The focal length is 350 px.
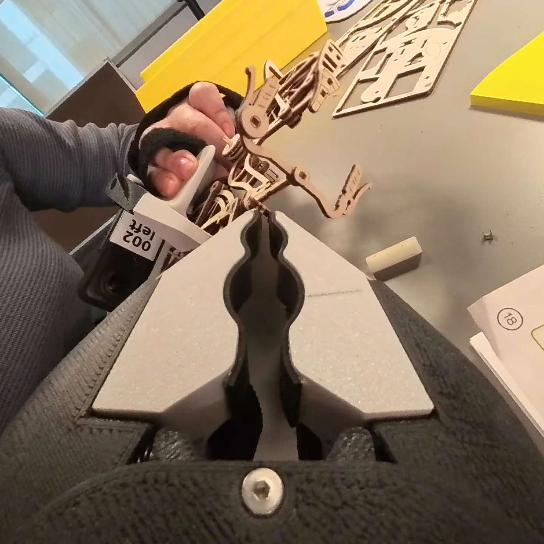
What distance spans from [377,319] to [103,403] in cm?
6.1

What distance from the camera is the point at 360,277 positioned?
98 mm

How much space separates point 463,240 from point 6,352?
30.2cm

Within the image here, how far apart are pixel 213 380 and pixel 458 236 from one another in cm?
15.2

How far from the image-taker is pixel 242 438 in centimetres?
18.2

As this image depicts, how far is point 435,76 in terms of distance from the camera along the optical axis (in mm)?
261

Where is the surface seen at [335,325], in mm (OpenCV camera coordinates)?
(15, 12, 84)

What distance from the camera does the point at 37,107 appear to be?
2.49 metres

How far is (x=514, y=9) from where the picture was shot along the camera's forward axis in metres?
0.26

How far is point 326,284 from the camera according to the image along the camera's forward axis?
0.10 m

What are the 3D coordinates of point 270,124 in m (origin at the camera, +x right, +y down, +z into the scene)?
(-0.001, -0.074, 0.171)

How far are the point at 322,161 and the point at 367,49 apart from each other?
17.3 centimetres

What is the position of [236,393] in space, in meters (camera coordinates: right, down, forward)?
(-0.007, 0.024, 0.074)

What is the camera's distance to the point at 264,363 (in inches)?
7.93

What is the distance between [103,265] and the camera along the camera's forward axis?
0.29 m

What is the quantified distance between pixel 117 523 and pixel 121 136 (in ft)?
1.50

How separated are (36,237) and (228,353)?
1.088ft

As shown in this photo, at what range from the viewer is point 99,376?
7.2cm
